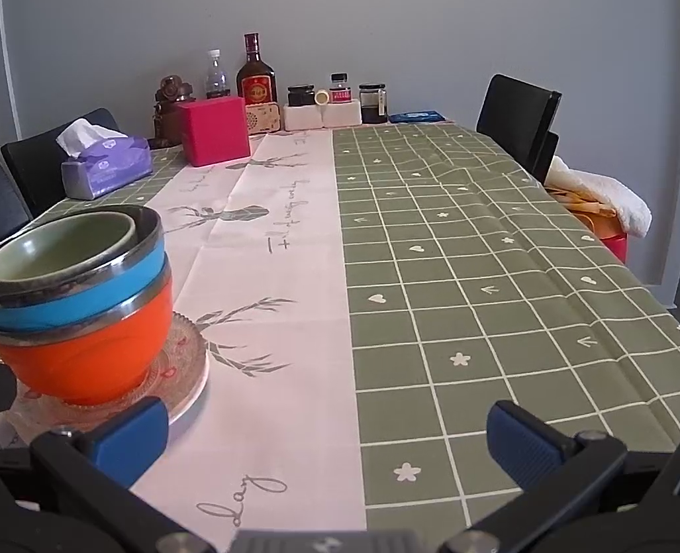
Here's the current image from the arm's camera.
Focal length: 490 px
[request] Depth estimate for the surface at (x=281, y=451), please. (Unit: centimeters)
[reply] Approximately 26.9 cm.
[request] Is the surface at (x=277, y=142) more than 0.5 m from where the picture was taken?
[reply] Yes.
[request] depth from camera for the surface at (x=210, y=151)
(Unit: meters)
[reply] Approximately 0.926 m.
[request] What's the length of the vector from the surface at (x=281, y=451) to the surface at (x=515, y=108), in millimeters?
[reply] Approximately 849 mm.
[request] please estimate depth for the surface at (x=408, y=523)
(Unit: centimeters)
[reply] Approximately 21.9 cm.
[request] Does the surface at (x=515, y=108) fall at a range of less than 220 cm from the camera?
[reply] Yes.
